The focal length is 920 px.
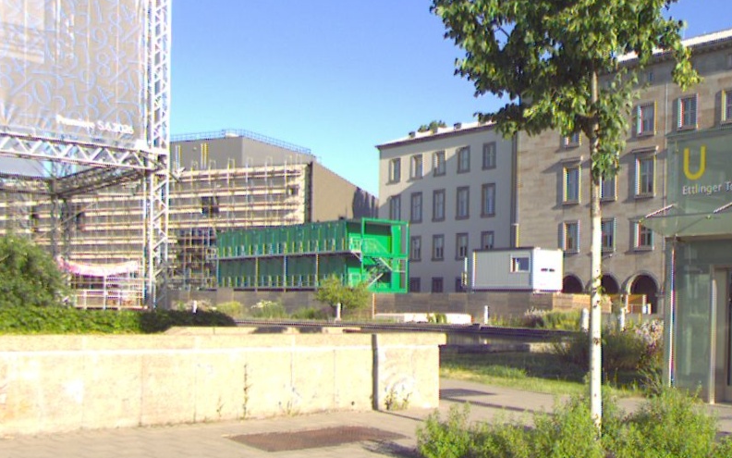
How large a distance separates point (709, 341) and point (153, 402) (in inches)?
356

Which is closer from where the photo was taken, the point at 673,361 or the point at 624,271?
the point at 673,361

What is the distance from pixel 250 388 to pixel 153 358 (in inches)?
47.1

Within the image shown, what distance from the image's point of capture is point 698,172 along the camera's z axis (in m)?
14.6

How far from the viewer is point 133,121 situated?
16717 mm

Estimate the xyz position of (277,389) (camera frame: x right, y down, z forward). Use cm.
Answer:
(-100, 177, 1051)

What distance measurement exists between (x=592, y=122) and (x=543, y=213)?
68.8 meters

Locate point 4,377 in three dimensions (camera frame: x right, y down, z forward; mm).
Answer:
(-3360, 1343, 8747)

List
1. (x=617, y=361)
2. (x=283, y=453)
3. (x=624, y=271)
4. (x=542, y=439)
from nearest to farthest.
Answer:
(x=542, y=439) < (x=283, y=453) < (x=617, y=361) < (x=624, y=271)

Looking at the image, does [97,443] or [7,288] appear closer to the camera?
[97,443]

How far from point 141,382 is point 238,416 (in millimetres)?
1164

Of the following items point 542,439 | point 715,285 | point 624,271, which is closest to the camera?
point 542,439

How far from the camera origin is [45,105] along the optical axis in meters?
15.8

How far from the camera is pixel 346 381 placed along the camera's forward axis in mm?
11103

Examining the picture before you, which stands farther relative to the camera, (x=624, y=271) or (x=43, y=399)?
(x=624, y=271)

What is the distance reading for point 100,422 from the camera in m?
9.23

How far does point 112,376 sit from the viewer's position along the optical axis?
368 inches

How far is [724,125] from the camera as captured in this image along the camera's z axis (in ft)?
47.1

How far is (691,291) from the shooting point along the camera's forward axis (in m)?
14.6

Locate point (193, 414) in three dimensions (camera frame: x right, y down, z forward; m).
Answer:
(-1.84, 1.92, 9.86)

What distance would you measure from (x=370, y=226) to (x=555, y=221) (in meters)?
15.6

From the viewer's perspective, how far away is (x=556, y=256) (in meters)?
63.3

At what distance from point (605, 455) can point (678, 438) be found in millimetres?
889
